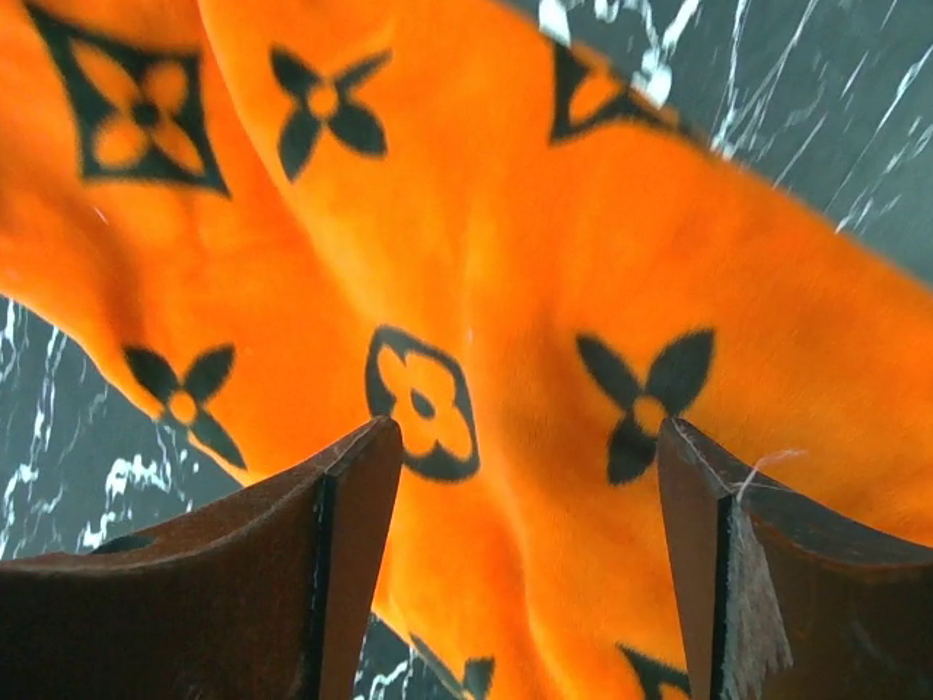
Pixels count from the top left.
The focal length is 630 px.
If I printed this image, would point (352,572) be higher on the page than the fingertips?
No
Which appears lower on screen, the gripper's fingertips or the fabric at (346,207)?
The gripper's fingertips
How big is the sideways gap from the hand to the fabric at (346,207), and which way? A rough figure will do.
Left by 6 cm
